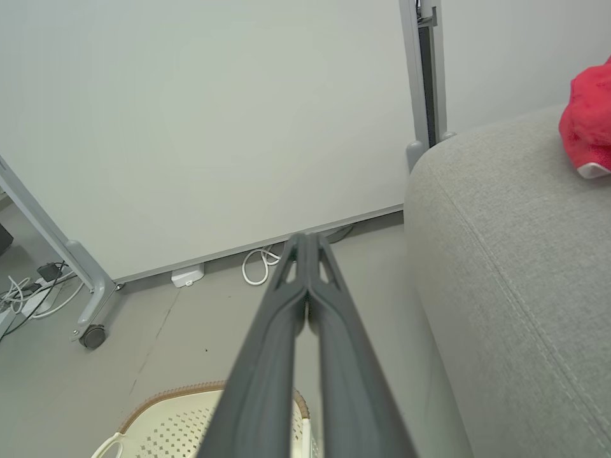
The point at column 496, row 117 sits 70 centimeters from the camera.
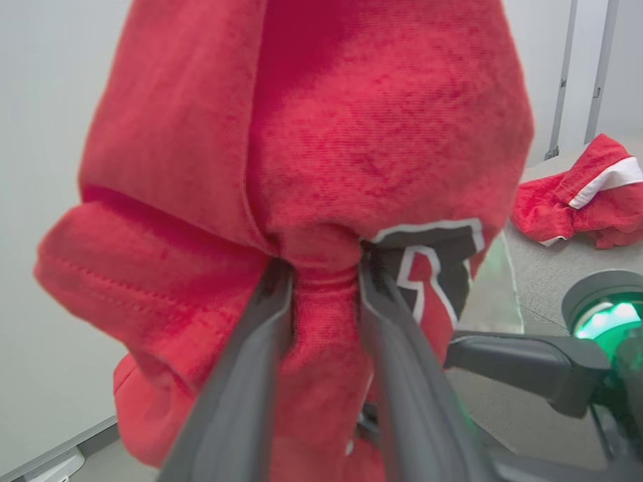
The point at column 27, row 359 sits 57 centimeters from the camera.
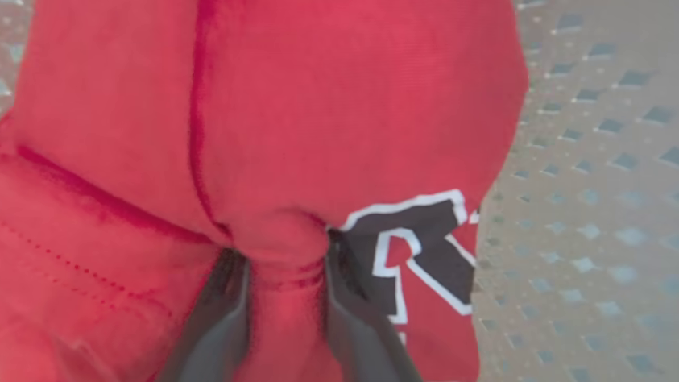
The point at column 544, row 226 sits 14 centimeters from the camera.
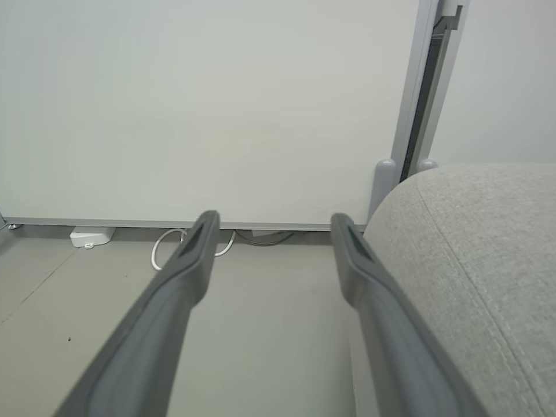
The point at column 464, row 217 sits 22 centimeters from the camera.
